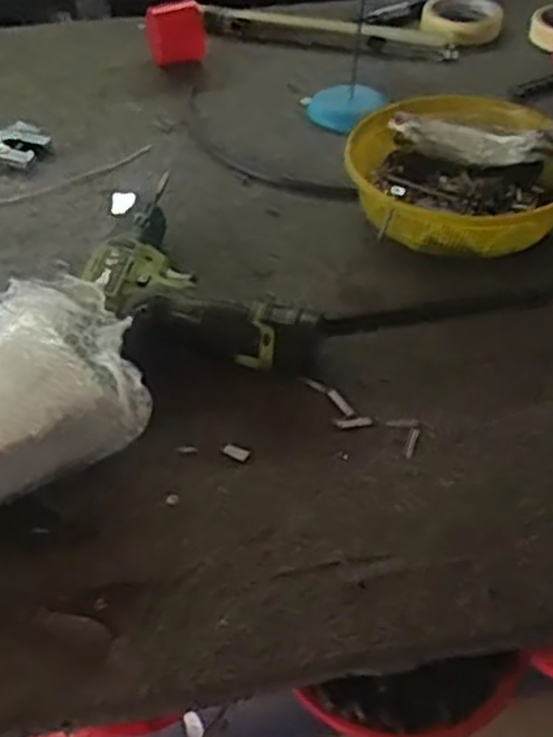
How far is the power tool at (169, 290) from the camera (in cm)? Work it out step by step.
Opposite edges: (137, 213), (304, 370)
Real span parallel to the image plane ≈ 18.2 cm
Span in pixels = √((304 - 137)² + (370 - 213)²) = 229 px
Focal length ≈ 850 px
Depth = focal length × real span / span in pixels = 850 × 18.2 / 229 = 67.6 cm
